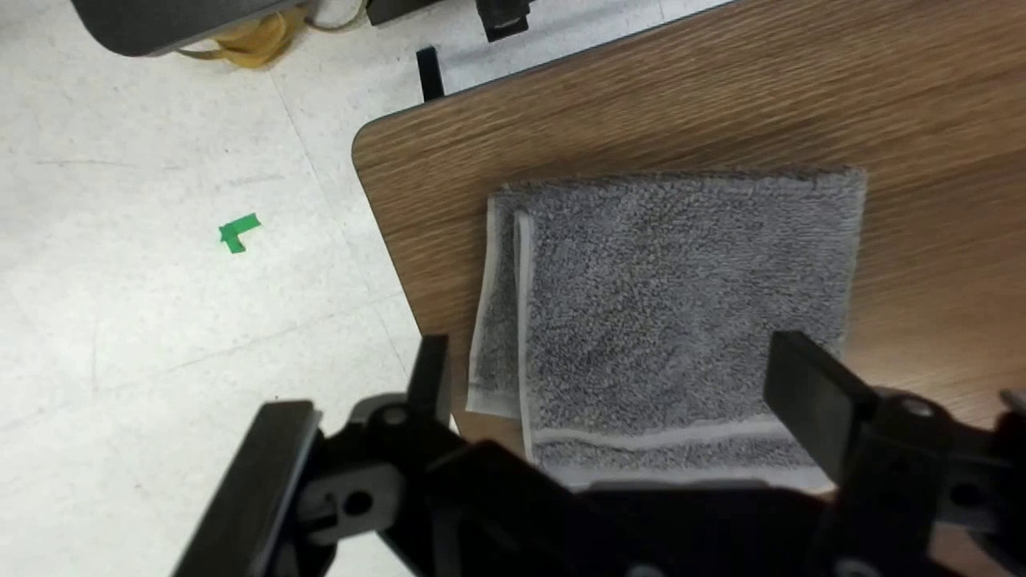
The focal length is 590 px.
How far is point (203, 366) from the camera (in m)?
1.14
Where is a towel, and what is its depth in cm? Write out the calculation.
Position in the image: (675, 265)
Edges: (517, 333), (843, 328)
Size in the image = √((843 − 517)² + (333 − 328)²) = 326 px
Actual size ≈ 14.9 cm
Depth = focal length × actual size ÷ size in the image = 590 × 14.9 ÷ 326 = 27.0 cm
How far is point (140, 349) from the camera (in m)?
1.12
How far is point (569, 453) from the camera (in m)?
0.30
